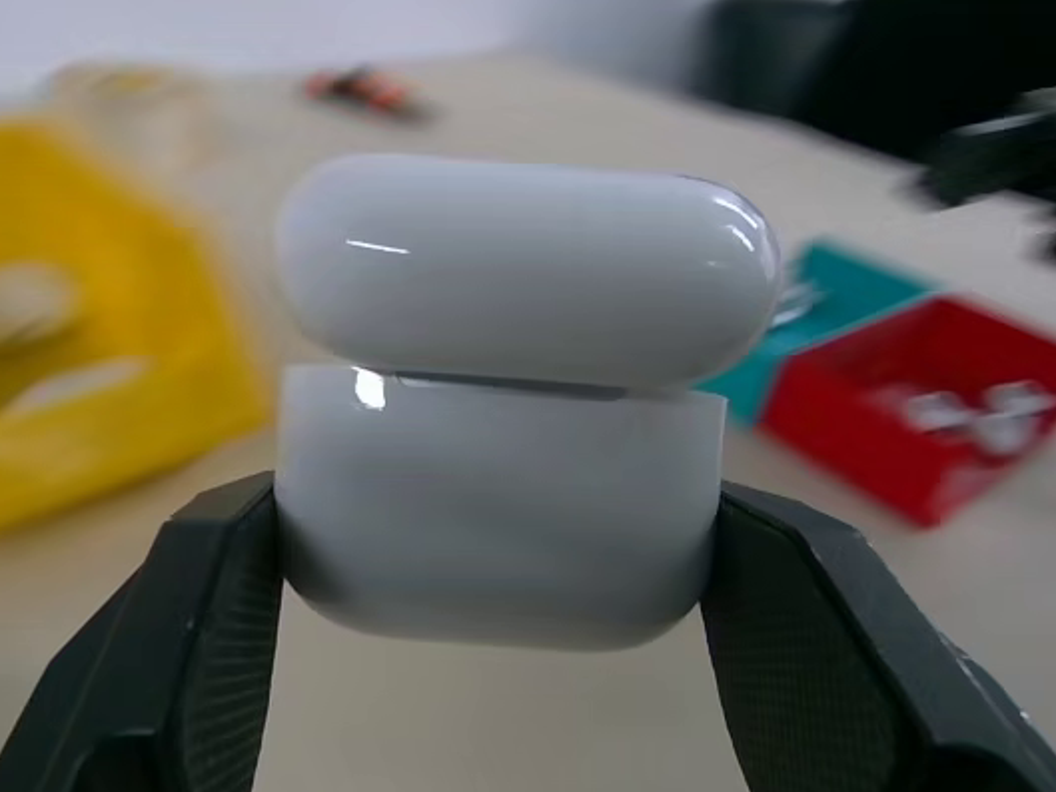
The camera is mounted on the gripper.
Planning a pinch grasp on the glossy white rounded earbud case @ (502, 481): how wide is it (cm)? Number only.
5
